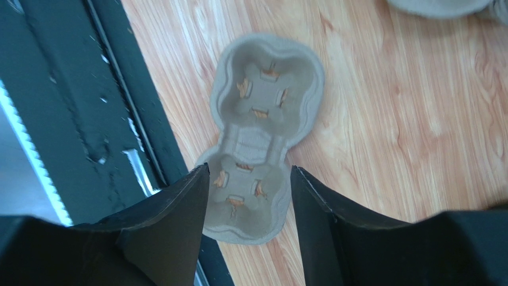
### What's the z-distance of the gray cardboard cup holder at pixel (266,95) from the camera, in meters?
0.293

